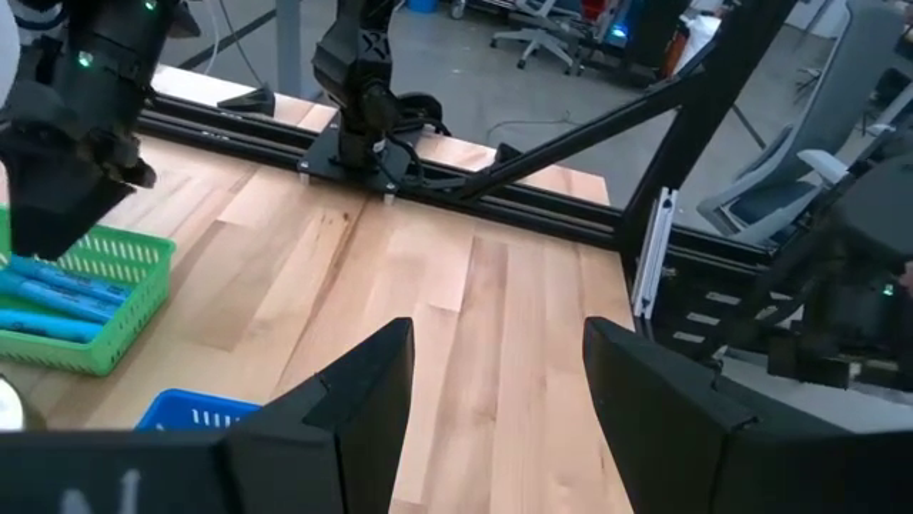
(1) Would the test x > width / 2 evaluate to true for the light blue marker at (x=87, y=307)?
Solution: no
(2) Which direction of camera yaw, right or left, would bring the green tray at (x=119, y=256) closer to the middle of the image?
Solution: left
